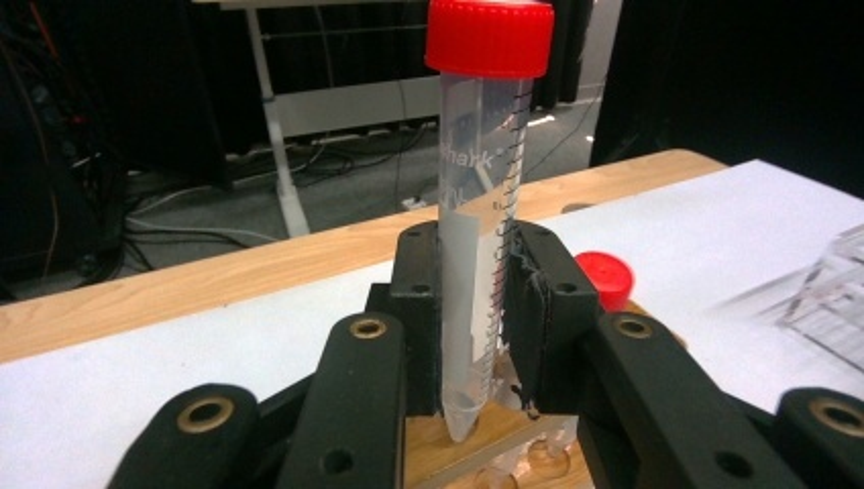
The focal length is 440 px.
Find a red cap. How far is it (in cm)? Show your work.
Position in the image: (488, 35)
Endpoints: (426, 39), (549, 39)
Apparent size = 549 − 426 = 123 px
Physical size ≈ 1.8 cm
Distance = focal length × physical size ÷ apparent size = 440 × 1.8 ÷ 123 = 6.4 cm
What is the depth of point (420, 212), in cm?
46.6
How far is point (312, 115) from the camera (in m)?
1.605
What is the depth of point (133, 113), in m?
1.532
